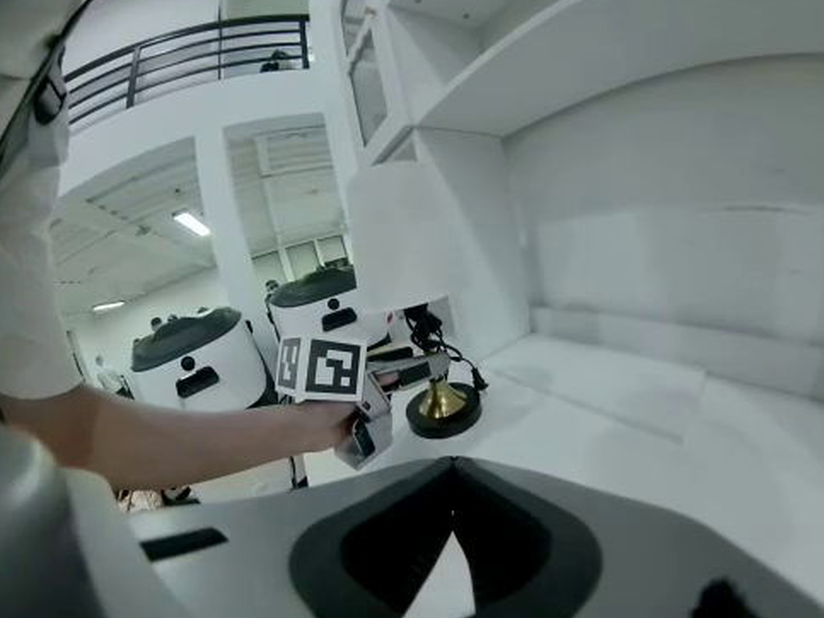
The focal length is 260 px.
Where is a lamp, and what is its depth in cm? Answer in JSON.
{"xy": [408, 265], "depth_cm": 28.4}
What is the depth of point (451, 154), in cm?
45.2
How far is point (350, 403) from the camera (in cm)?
26.9
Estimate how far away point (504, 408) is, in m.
0.415
